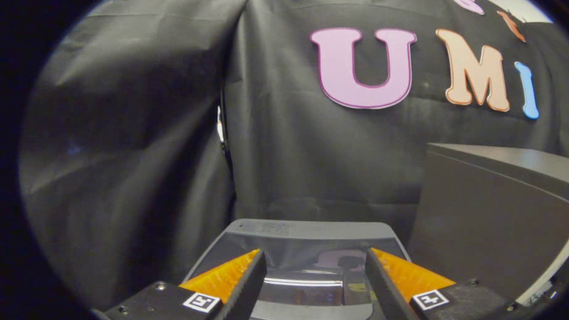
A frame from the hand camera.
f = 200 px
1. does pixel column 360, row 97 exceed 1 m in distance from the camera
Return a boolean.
False
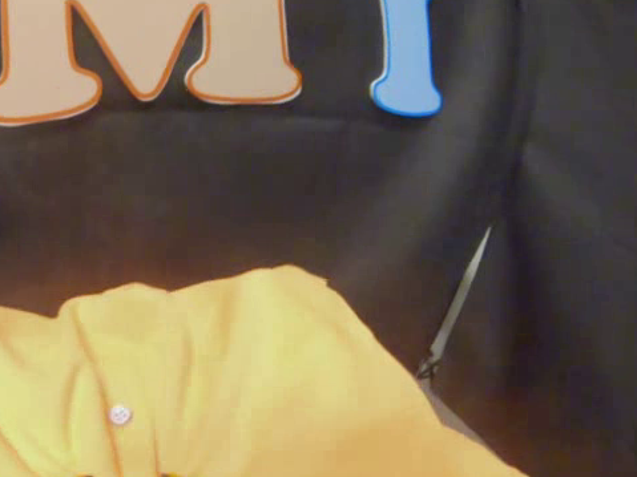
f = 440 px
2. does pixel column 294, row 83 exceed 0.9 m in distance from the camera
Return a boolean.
False
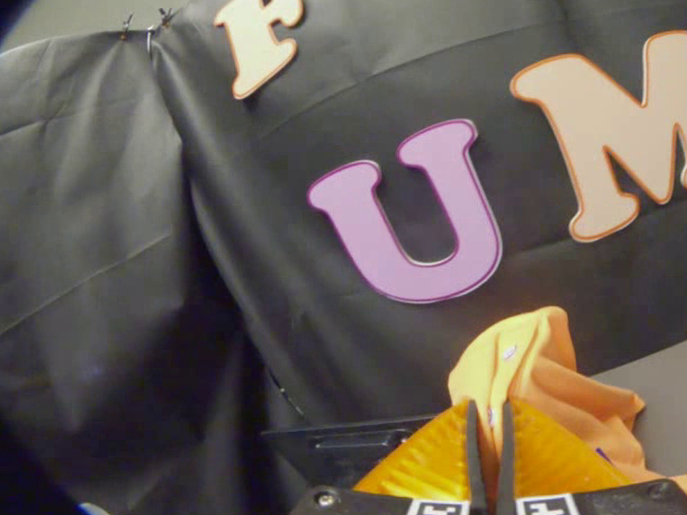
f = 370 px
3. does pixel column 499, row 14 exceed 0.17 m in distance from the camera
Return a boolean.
True
